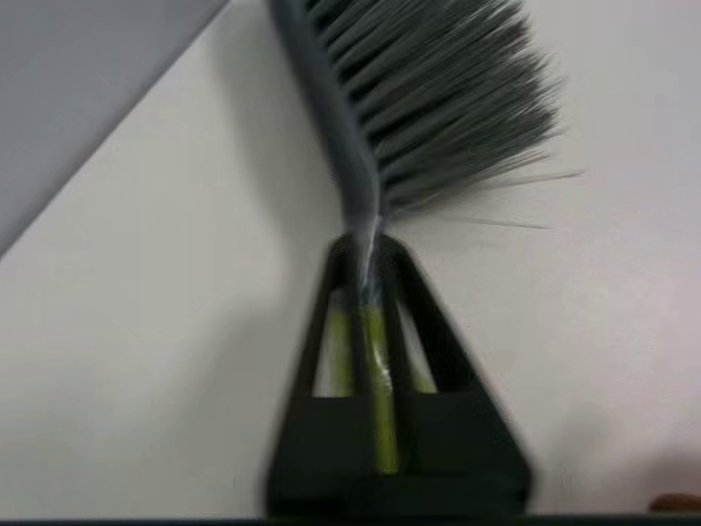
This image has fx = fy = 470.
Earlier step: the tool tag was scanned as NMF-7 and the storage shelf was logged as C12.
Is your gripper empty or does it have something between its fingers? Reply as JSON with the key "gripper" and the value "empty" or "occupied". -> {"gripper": "occupied"}
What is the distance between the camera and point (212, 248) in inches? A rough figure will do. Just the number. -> 8
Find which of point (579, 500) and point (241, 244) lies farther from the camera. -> point (241, 244)
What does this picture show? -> It shows a brush with grey bristles at the tip of a black gripper, above a pale surface.
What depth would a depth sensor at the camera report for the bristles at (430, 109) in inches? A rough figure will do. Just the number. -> 6
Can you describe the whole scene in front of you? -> A black gripper reaches in from the bottom of the view, with a grey and yellow-green brush lined up between its fingers. The brush's grey bristles fan out to the right above a plain whitish surface. A grey area fills the top left corner, and a small part of a brownish-orange object shows at the bottom right.
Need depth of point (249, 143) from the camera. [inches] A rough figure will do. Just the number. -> 8
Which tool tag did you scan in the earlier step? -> The tool tag I scanned was NMF-7.
